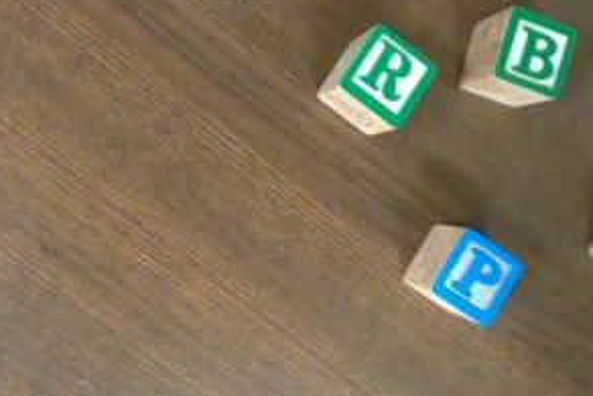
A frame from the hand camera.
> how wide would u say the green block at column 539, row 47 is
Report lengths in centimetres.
2.9 cm
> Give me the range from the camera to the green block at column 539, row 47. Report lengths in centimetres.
26.4 cm
